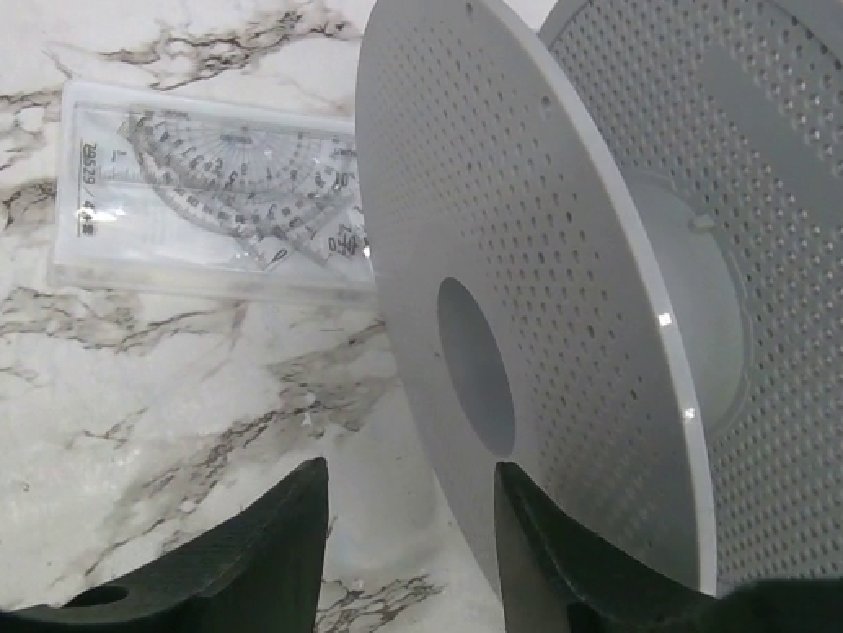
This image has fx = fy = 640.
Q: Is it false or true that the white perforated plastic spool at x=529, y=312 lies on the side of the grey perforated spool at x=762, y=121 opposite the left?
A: false
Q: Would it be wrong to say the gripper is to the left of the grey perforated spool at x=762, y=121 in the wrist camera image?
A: no
